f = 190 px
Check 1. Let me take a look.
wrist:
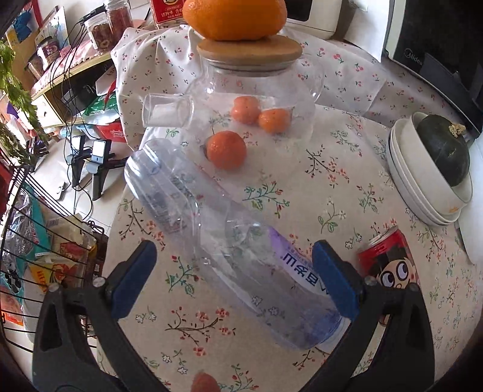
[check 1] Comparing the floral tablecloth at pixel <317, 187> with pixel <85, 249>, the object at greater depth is pixel <85, 249>.
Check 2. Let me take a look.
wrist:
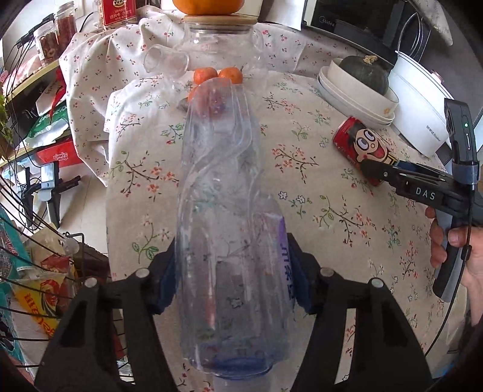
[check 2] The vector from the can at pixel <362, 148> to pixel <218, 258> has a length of 19.2 centimeters.
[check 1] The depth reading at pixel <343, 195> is 17.8 centimeters.
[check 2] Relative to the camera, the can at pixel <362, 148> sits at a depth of 16.9 centimeters.
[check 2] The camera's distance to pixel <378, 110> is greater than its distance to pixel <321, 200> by 4.4 centimeters.
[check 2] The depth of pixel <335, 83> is 24.3 centimeters.
